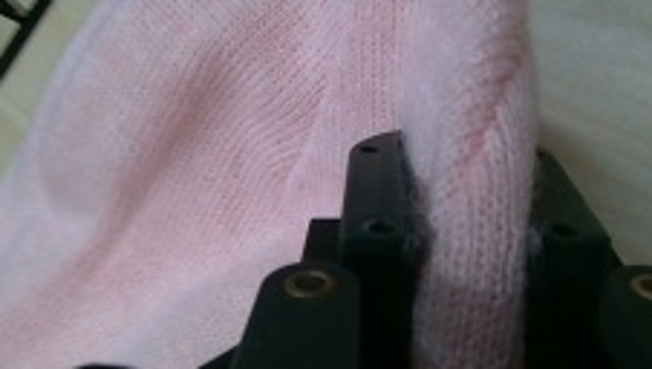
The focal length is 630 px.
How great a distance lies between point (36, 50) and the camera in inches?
10.00

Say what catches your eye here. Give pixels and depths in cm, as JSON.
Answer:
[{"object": "pink hat", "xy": [289, 79], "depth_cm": 11.8}]

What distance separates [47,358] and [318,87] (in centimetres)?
9.6

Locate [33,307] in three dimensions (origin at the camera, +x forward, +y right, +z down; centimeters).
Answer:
(15.9, -6.9, 2.9)

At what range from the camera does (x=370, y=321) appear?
7.8 centimetres

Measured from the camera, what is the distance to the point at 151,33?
128mm

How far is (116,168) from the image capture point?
0.446ft

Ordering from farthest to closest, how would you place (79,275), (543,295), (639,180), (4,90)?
(4,90)
(79,275)
(639,180)
(543,295)

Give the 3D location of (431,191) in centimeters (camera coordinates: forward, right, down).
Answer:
(8.2, 1.4, 0.1)

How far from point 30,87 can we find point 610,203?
21.6cm

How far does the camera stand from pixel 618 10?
131mm

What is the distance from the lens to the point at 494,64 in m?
0.082

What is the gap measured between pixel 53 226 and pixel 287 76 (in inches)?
3.07

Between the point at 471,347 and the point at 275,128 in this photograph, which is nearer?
the point at 471,347

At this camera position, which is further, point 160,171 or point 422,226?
point 160,171

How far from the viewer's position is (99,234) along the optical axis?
5.78 inches

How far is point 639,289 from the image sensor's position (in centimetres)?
6.7
